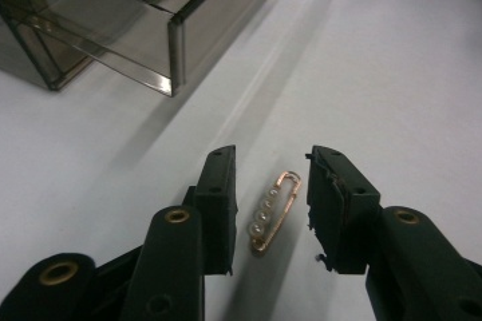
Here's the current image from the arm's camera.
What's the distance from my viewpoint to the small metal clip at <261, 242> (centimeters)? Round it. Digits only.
11
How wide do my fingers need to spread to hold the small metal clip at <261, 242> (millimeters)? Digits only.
11
